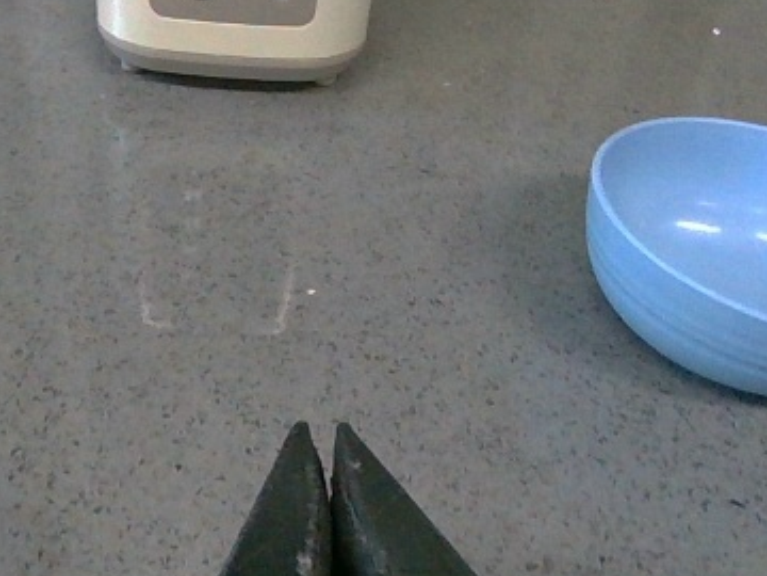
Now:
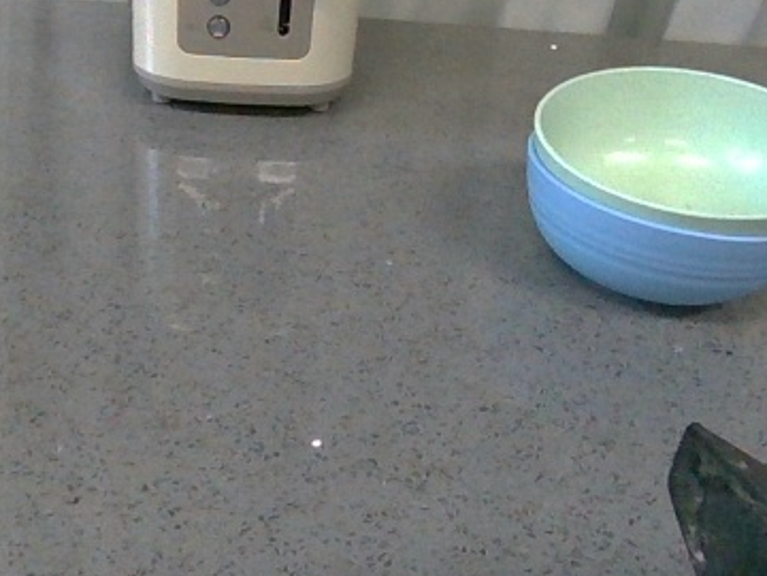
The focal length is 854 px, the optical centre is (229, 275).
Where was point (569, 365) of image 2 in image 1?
[642, 490]
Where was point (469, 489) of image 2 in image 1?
out of view
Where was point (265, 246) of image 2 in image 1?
[252, 290]
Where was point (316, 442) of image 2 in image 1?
out of view
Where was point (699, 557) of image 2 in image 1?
on the gripper
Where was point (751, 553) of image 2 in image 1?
on the gripper
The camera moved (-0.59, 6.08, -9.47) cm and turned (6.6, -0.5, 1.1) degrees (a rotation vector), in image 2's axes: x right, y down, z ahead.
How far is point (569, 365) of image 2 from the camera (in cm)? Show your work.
Same point in image 1: (642, 490)
Lens distortion: small
With the camera's turn undone = (642, 490) rotated by (-6.6, 0.5, -1.1) degrees = (672, 591)
Parallax in y = 591 - 365 = 226 px
Pixels from centre = 591 - 275 = 316 px
Depth = (focal length × move down - pixels from centre × move ahead) / parallax = (854 × 6.08 - 316 × (-9.47)) / 226 = (5192.32 - (-2992.52)) / 226 = 8184.84 / 226 = 36.2 cm
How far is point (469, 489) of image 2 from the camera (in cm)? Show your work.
Same point in image 1: out of view, so can't triangulate
Depth by eye ≈ 29.5 cm
